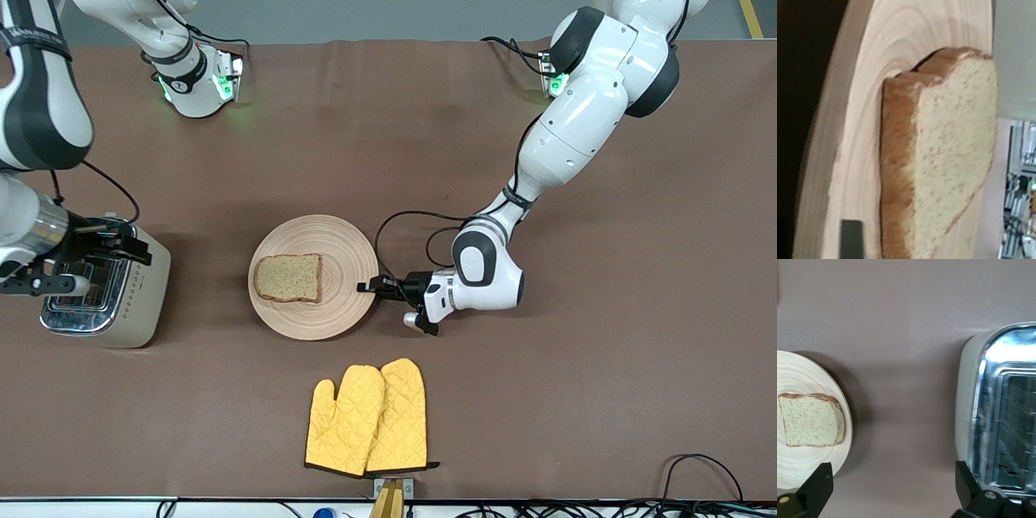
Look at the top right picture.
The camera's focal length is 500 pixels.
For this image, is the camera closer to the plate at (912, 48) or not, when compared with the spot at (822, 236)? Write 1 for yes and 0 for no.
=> 0
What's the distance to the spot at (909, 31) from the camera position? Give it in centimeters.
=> Around 25.2 centimeters
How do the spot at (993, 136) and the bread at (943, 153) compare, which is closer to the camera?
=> The bread at (943, 153)
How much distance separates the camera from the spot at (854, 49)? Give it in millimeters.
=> Around 136 millimeters
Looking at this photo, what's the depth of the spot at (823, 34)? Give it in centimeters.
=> Around 19.9 centimeters
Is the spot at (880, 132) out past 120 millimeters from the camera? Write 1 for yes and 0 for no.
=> 1
